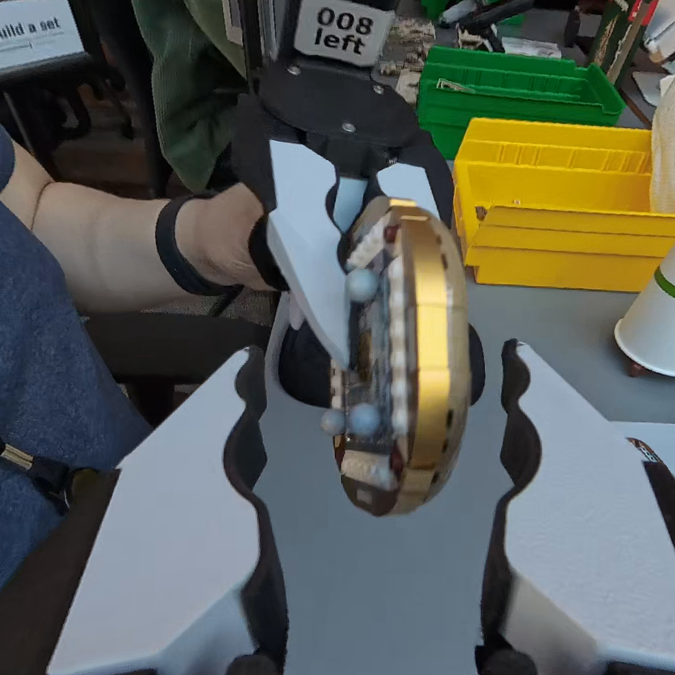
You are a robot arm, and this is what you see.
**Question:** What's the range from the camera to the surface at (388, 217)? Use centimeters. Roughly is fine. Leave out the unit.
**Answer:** 15

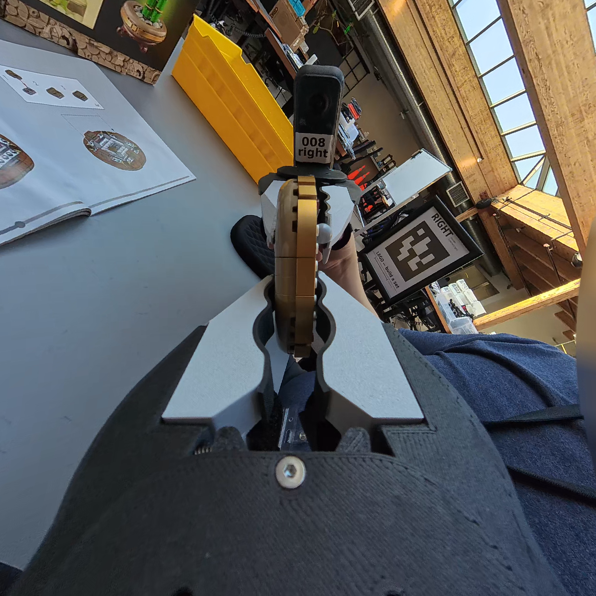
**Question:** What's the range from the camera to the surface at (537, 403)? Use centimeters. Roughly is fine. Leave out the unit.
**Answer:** 26

